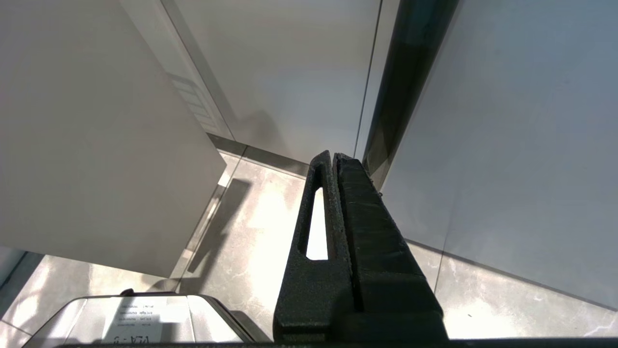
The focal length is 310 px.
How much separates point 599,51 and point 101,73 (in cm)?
47.7

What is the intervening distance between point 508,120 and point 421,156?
4.89 inches

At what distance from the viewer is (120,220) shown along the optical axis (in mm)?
475

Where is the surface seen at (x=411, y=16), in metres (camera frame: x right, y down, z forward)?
(0.110, -0.174, 0.336)

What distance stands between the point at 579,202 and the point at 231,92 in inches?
22.28

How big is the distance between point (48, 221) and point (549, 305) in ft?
3.242

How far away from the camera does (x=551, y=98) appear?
26.3 cm

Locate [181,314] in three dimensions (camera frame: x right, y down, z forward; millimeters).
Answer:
(-215, 232, 517)

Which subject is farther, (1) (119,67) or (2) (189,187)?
(2) (189,187)

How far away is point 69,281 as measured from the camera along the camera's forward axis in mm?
783

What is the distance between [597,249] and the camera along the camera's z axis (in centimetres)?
46.9

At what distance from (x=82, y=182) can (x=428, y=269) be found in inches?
29.87

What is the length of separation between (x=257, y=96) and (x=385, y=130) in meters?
0.245

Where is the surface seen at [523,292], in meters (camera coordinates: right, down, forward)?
(0.520, 0.283, 0.750)

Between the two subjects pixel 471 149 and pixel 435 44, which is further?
pixel 471 149

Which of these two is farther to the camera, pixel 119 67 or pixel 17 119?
pixel 119 67

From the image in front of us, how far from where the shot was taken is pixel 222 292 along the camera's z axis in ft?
2.491

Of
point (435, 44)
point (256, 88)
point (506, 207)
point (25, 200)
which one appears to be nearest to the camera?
point (435, 44)

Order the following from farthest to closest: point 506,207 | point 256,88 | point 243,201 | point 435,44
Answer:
point 243,201
point 256,88
point 506,207
point 435,44

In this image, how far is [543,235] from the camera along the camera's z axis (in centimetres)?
49.0

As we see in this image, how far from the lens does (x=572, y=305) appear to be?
0.729m

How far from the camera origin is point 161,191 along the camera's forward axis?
54.9 centimetres

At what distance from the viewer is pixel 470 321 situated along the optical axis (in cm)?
75.1
